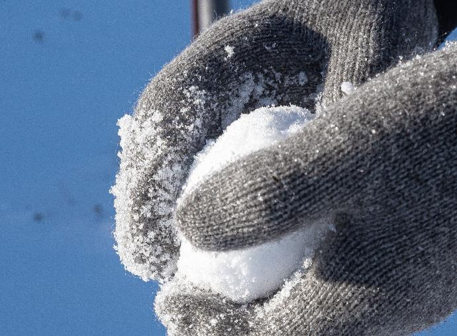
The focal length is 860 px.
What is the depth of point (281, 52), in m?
0.381
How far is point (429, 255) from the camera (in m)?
0.323
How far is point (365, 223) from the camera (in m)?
0.319
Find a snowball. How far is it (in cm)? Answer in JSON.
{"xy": [264, 256], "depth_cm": 34.8}
